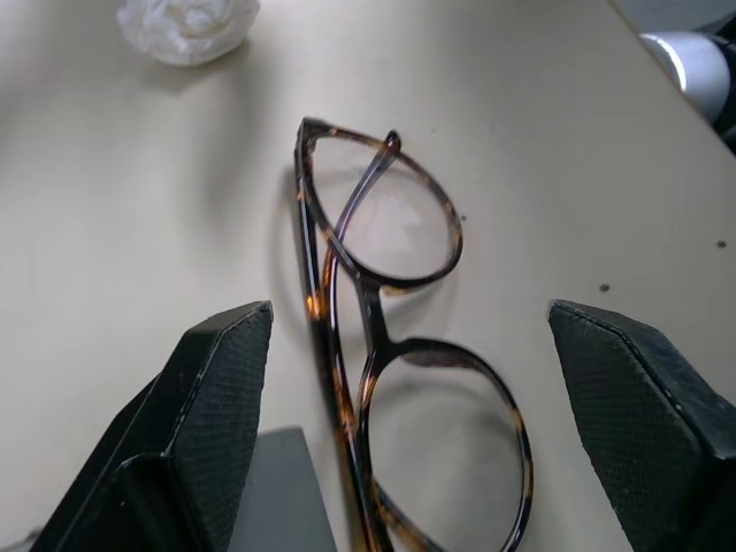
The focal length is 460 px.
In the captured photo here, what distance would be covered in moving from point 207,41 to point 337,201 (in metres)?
0.078

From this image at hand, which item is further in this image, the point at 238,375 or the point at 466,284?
the point at 466,284

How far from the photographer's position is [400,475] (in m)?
0.108

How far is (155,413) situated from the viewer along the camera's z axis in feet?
0.205

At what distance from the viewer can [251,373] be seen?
88 mm

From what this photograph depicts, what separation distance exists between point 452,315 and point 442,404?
24 mm

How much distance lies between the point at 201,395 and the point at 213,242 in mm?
79

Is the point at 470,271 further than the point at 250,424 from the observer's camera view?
Yes

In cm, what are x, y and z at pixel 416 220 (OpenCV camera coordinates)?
(1.5, -1.7, 13.6)

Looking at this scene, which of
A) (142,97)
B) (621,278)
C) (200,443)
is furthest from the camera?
(142,97)

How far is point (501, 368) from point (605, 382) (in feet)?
0.132

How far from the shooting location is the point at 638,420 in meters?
0.068

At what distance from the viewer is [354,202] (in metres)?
0.138

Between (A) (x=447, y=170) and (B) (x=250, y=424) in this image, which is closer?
(B) (x=250, y=424)

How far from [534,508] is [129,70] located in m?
0.190

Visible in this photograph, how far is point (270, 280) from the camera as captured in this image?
13.1 centimetres

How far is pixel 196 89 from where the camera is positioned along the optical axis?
16.0 cm

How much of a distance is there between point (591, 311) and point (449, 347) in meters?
0.040

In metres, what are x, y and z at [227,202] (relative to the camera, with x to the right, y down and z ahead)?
(-0.044, -0.024, 0.142)

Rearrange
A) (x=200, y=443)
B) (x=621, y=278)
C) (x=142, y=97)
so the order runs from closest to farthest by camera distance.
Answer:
(x=200, y=443), (x=621, y=278), (x=142, y=97)

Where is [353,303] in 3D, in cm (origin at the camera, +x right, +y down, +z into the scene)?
(-0.4, 0.7, 12.6)

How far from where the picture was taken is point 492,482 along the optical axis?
107 mm

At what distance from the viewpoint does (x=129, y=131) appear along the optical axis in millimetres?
154
